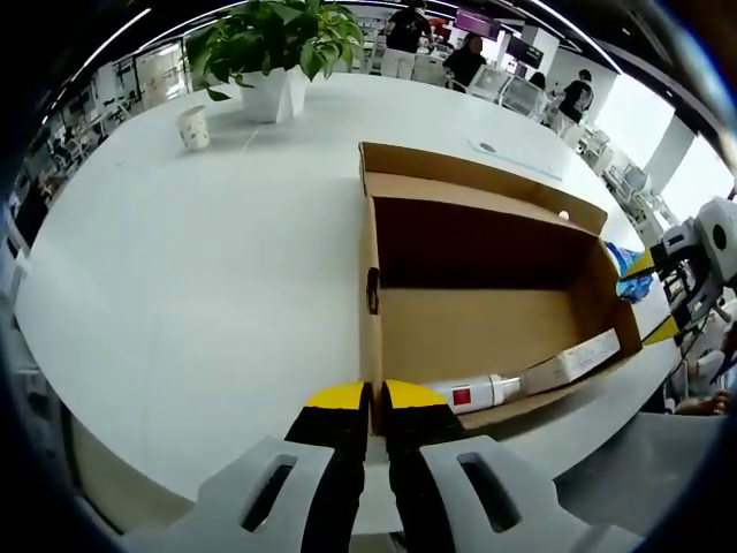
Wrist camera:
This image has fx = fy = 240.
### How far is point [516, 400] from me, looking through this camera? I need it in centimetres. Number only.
16.5

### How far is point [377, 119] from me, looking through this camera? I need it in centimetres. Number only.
45.2

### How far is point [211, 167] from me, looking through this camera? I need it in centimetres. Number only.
31.2

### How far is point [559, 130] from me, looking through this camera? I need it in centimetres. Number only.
229.4

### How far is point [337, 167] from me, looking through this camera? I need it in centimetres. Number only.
33.2

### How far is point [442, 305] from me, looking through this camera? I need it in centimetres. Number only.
22.8

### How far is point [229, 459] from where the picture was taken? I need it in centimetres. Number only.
12.9

